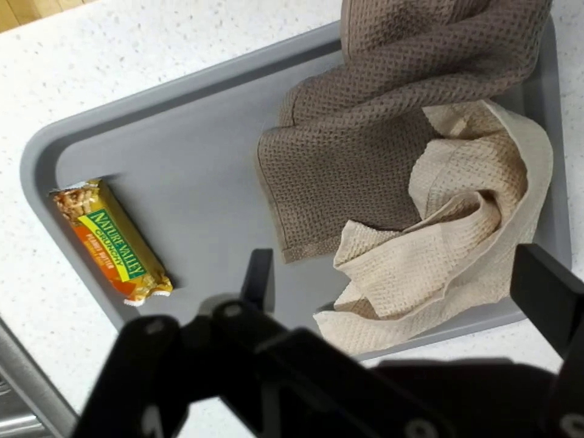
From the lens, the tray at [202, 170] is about 0.365 metres away.
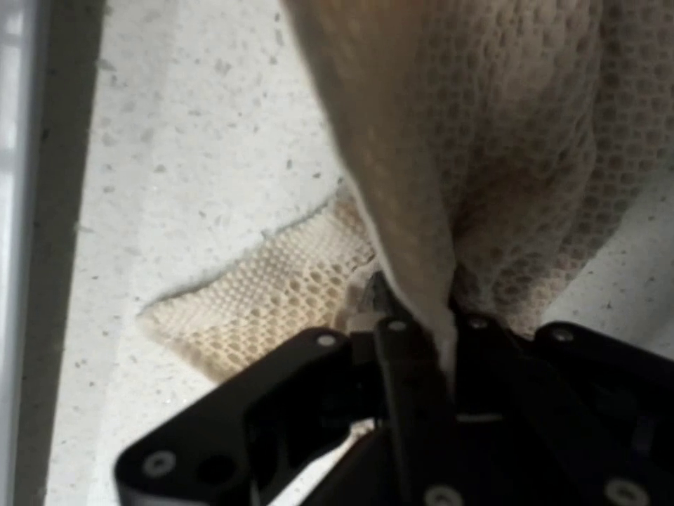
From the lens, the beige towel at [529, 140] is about 0.142 metres away.
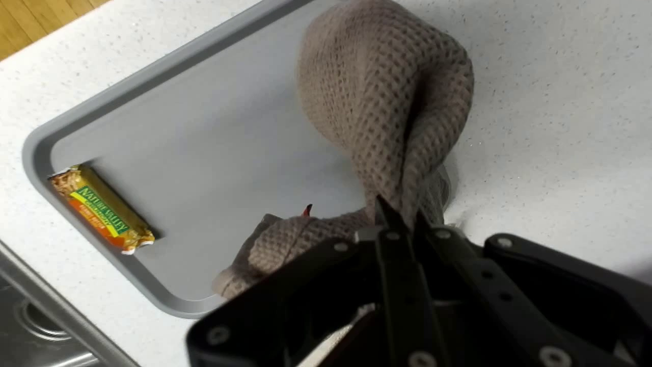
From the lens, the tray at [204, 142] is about 0.407 metres away.
